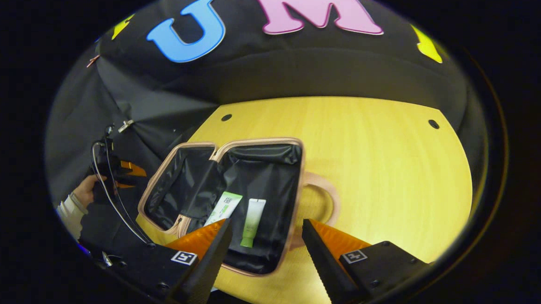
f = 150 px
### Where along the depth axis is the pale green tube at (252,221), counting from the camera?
Approx. 25.2 cm.

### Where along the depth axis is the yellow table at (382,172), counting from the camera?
Approx. 27.4 cm.

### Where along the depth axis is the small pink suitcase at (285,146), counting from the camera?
Approx. 31.8 cm.

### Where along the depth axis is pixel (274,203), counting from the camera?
Approx. 27.3 cm.

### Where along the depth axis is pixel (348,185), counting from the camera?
Approx. 28.6 cm.

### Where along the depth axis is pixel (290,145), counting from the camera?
Approx. 31.3 cm.

